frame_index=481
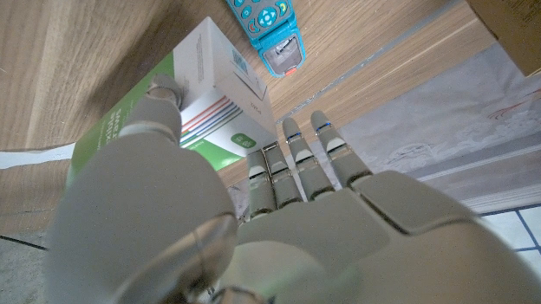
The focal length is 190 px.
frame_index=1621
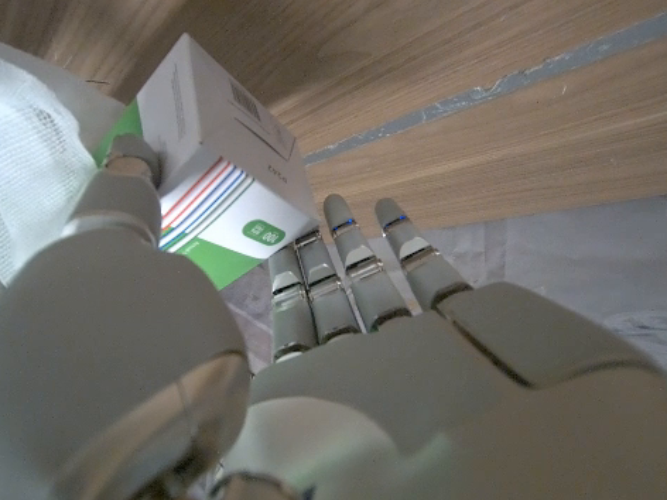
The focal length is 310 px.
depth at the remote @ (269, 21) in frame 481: 19 centimetres
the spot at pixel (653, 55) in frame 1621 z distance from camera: 24 centimetres
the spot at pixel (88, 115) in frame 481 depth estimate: 25 centimetres
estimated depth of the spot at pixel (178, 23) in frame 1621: 21 centimetres
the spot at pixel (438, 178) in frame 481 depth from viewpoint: 47 centimetres
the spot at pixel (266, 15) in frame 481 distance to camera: 19 centimetres
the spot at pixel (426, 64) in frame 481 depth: 43 centimetres
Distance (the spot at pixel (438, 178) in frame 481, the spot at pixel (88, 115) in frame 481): 68 centimetres
